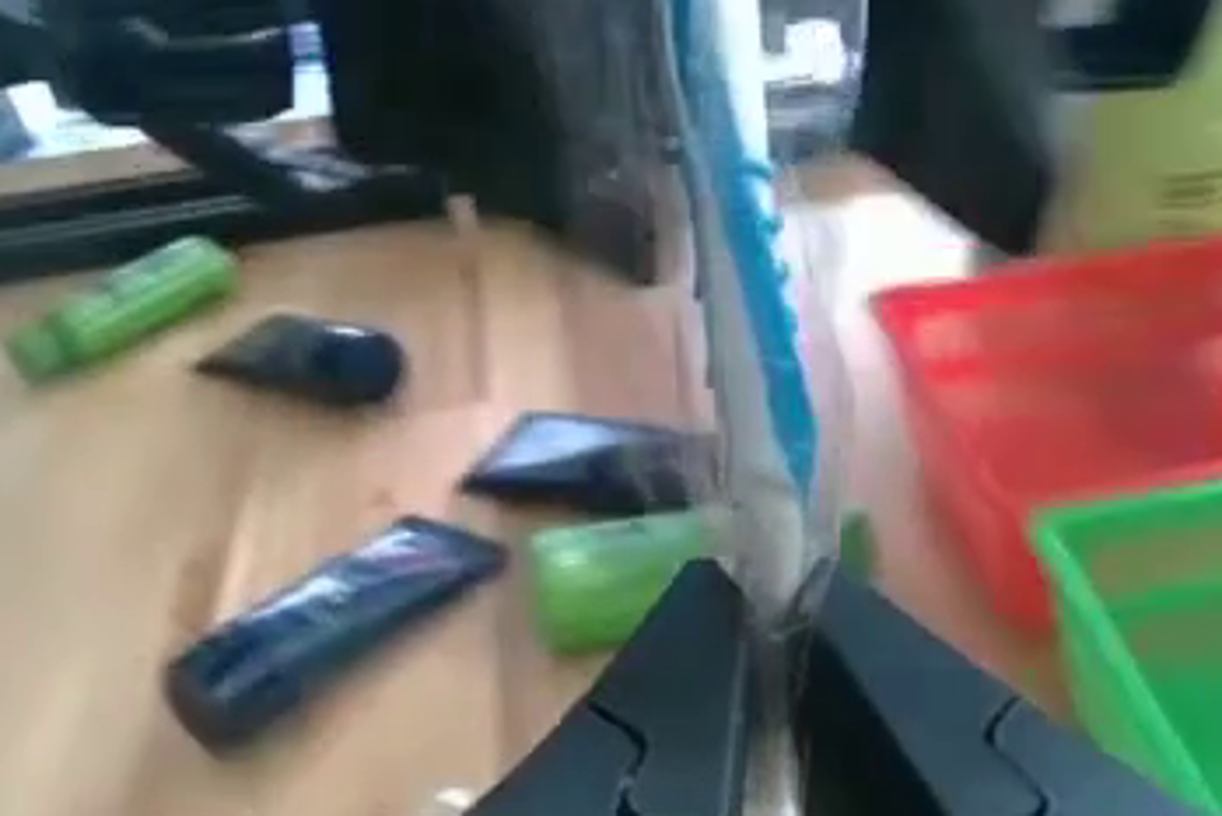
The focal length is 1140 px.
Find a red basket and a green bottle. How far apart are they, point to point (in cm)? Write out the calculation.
Red basket: at (1139, 369), depth ≈ 38.2 cm
Green bottle: at (173, 281), depth ≈ 50.2 cm
Offset across the image ≈ 38.0 cm
Depth offset = 50.2 − 38.2 = 12.0 cm
Total distance = √(offset across the image² + depth offset²) = √(38.0² + 12.0²) = 39.8 cm
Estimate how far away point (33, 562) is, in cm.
38.0
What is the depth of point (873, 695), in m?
0.075
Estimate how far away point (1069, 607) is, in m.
0.251
